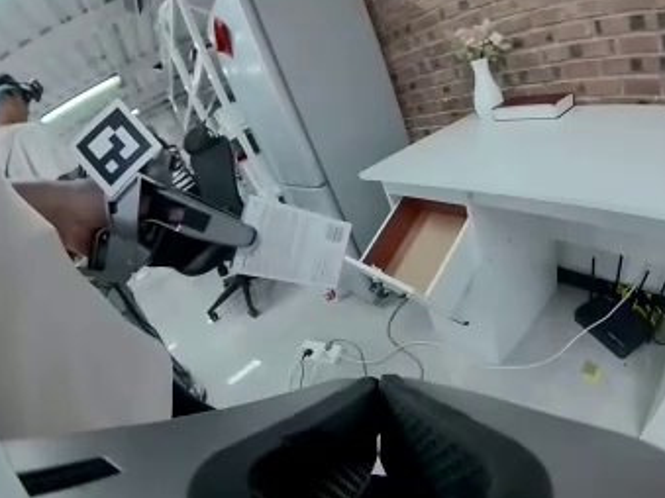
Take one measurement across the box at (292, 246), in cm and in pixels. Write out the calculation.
Actual span ≈ 8.9 cm
Edges: (284, 283), (301, 208)
Span in pixels = √((301 - 284)² + (283 - 208)²) = 77 px
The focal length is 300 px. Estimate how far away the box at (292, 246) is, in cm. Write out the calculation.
Distance = focal length · actual span / span in pixels = 300 · 8.9 / 77 = 34.7 cm
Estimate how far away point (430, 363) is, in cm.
118.2
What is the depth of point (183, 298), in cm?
268.7
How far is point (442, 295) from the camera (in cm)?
71.9
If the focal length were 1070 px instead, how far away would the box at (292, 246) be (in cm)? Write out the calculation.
Distance = focal length · actual span / span in pixels = 1070 · 8.9 / 77 = 123.7 cm
